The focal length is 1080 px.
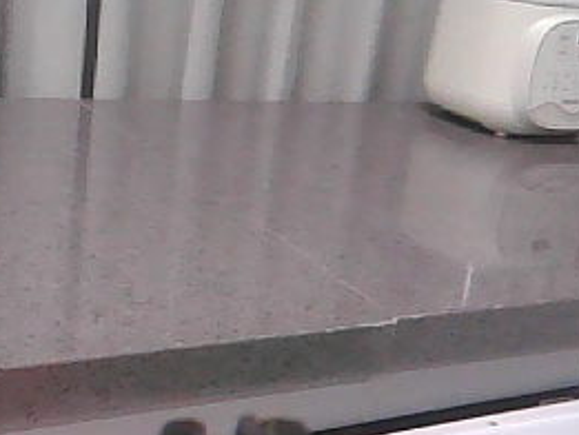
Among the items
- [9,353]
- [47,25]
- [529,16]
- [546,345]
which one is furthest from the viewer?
[529,16]

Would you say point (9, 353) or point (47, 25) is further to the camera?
point (47, 25)

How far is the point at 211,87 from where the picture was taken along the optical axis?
1.37 metres

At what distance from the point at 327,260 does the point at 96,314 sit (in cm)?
22.1

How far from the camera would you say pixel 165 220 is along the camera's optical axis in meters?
0.89

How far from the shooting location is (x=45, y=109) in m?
1.19

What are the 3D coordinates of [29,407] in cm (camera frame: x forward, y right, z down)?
(62.6, -15.1, 11.1)

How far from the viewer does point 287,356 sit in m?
0.71

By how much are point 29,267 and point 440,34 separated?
81.1 centimetres

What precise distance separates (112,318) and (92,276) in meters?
0.07

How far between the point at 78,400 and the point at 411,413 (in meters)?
0.28

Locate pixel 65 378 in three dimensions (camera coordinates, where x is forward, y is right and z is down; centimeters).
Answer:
(63.0, -13.1, 9.4)

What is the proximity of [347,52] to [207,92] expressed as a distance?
0.706ft

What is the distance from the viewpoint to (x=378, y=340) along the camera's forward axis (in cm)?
75.3

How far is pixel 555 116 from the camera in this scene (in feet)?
4.43

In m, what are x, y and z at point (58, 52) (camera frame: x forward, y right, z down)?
(1.249, -0.266, -0.190)

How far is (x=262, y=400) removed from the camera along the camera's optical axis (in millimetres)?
720

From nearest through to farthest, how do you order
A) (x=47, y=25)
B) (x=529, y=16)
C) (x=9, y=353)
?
(x=9, y=353) < (x=47, y=25) < (x=529, y=16)

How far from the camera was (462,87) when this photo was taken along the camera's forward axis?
1.38 metres

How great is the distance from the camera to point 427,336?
777mm

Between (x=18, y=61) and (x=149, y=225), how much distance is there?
46.1 cm

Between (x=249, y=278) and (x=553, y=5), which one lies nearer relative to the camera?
(x=249, y=278)

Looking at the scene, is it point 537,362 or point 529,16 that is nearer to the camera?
point 537,362
